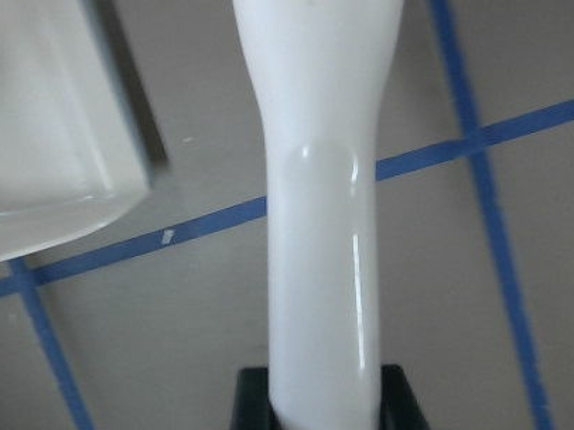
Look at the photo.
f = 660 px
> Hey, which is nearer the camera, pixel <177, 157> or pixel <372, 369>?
pixel <372, 369>
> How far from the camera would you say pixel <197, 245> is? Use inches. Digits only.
13.1
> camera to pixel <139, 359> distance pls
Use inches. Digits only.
13.9
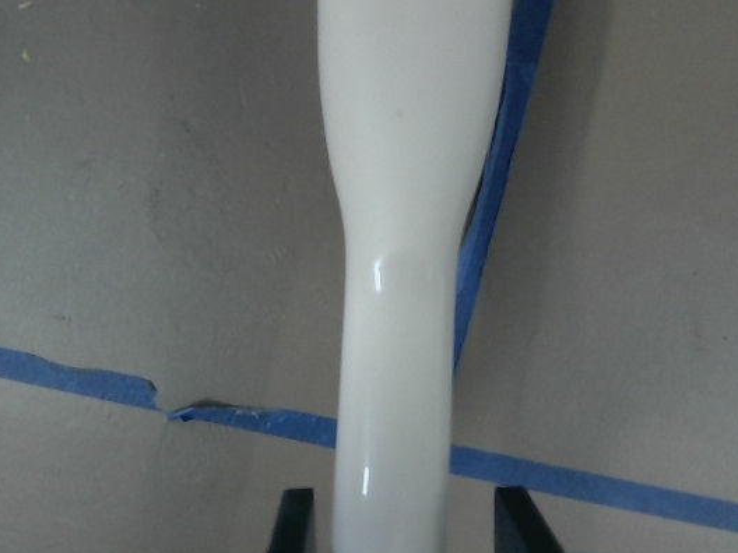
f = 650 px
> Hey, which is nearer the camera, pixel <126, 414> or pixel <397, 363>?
pixel <397, 363>
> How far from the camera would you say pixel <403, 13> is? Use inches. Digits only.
5.0
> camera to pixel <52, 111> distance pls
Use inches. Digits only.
7.1
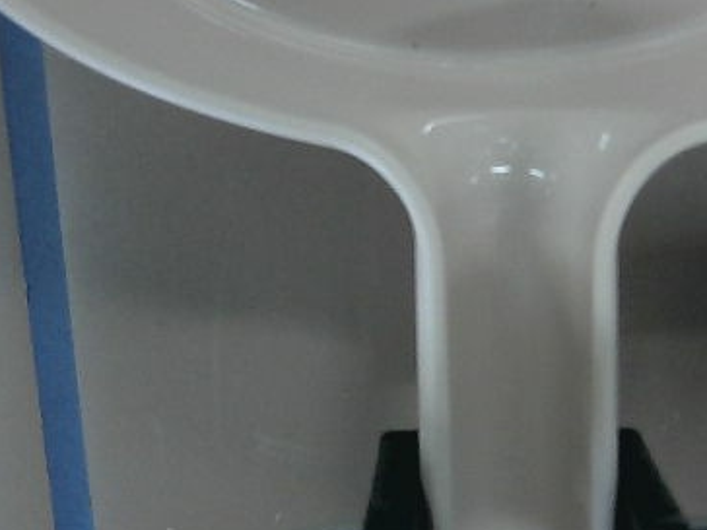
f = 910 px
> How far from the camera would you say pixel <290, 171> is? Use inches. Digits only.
8.1
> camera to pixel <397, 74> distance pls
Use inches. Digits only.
7.0
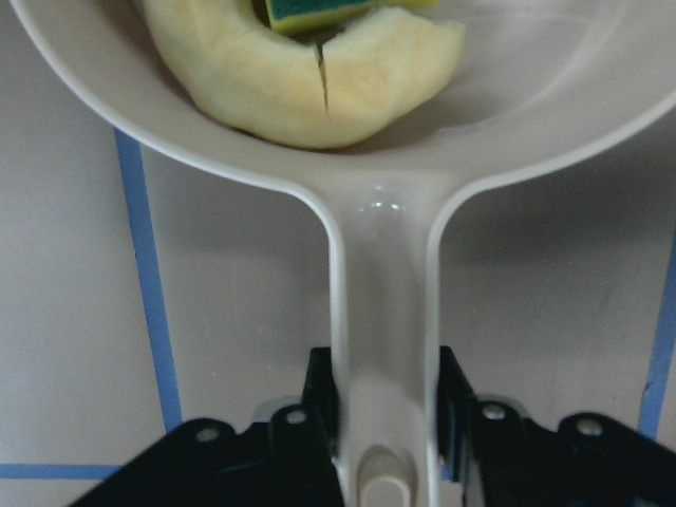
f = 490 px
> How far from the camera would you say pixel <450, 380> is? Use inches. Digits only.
5.2
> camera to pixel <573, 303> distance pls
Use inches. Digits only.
8.8
